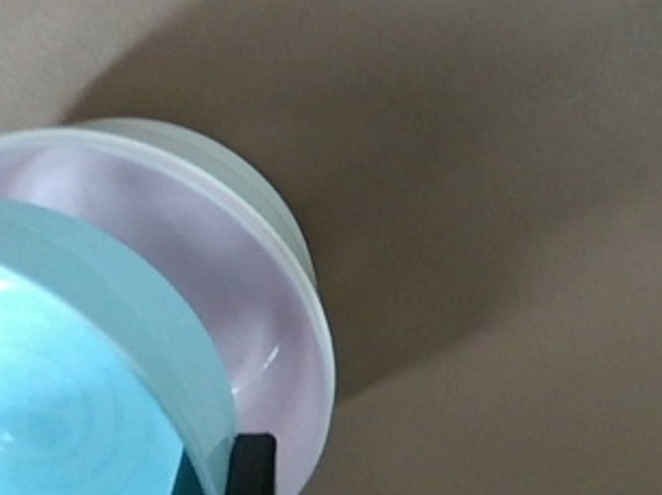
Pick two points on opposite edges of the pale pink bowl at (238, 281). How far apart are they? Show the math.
Physical span ≈ 10.8 cm
Edge pixels: (9, 135), (335, 390)
Span in the image = sqrt((335 - 9)^2 + (390 - 135)^2) = 414 px
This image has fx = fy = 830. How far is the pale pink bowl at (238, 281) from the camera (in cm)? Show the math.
Distance = focal length * physical span / span in the image = 830 * 10.8 / 414 = 21.7 cm
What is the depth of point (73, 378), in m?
0.175
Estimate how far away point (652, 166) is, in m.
0.208
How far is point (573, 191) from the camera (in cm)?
21.4
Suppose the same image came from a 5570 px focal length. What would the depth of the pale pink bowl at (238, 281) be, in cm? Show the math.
Distance = focal length * physical span / span in the image = 5570 * 10.8 / 414 = 145.3 cm
